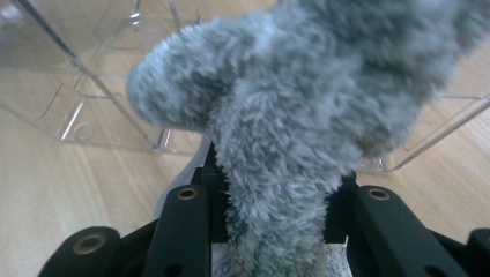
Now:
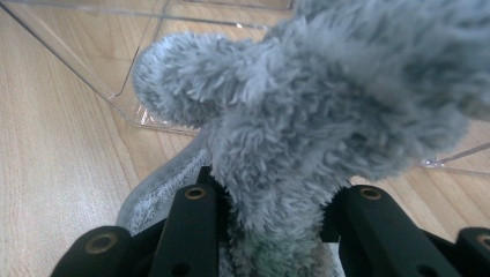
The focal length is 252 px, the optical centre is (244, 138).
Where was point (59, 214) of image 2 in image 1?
[32, 201]
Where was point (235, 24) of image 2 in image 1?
hidden
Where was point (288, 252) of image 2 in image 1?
moved
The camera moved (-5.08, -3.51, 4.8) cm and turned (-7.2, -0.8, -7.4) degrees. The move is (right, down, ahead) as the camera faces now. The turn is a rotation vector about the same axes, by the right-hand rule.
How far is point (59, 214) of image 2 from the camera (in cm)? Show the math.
Same point in image 1: (32, 201)
Lens distortion: small
Corrected for the turn = (32, 201) rotated by (7.2, 0.8, 7.4) degrees = (37, 141)
Disparity in y = 141 − 214 = -73 px
Pixels from centre = 141 − 138 = 3 px
Depth = (focal length × move down − pixels from centre × move ahead) / disparity = (252 × (-3.51) − 3 × 4.8) / (-73) = (-884.52 − 14.4) / (-73) = -898.92 / (-73) = 12.3 cm
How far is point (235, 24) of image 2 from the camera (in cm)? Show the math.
Same point in image 1: hidden, so can't triangulate
Depth ≈ 16.8 cm
